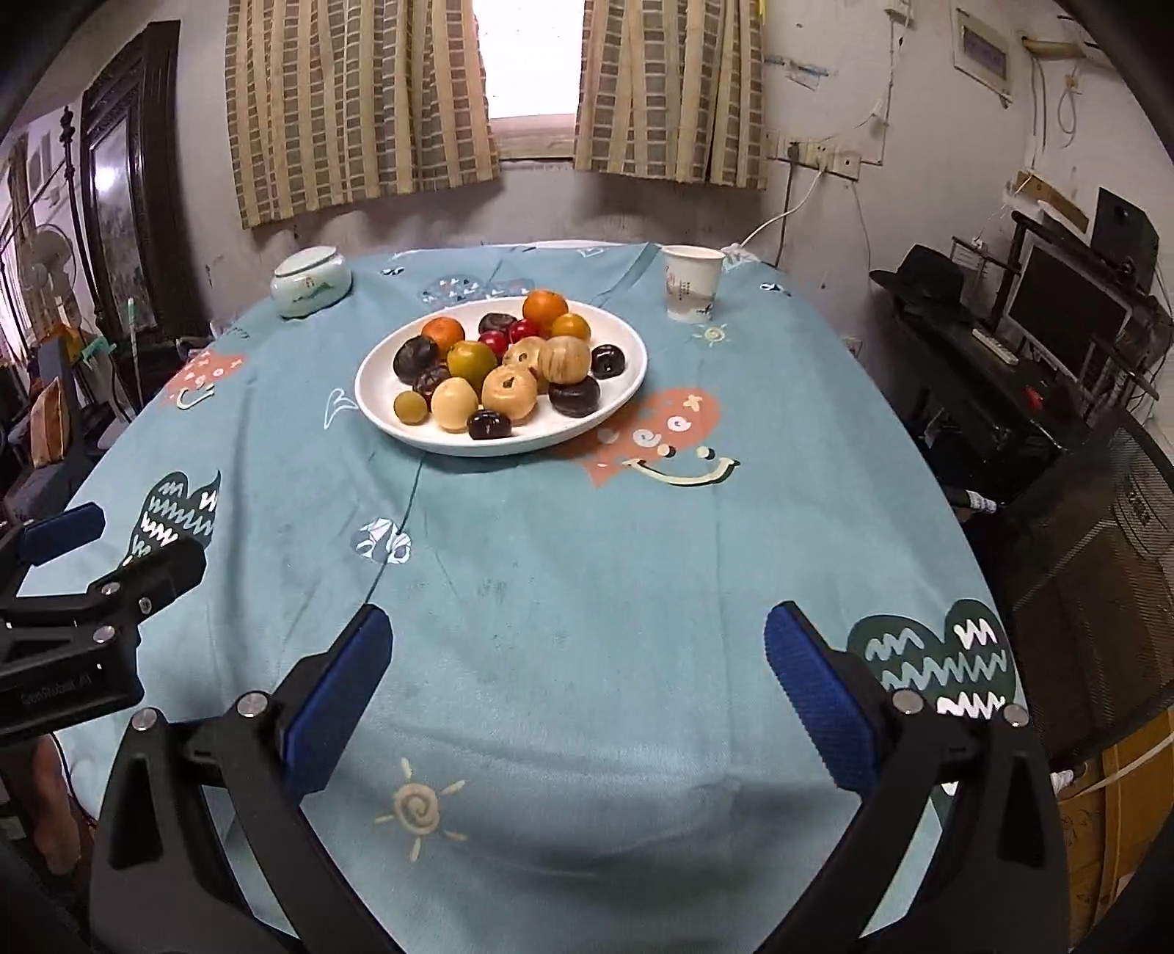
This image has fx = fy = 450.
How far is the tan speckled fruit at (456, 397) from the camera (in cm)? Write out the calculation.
Actual span ≈ 4.0 cm
Edge pixels: (441, 427), (466, 380)
Span in pixels = √((466 − 441)² + (427 − 380)²) = 53 px
Distance from the camera = focal length × actual span ÷ span in pixels = 450 × 4.0 ÷ 53 = 34.0 cm
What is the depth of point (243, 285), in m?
1.171
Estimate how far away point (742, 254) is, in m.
0.669
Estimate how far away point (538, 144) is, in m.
0.940
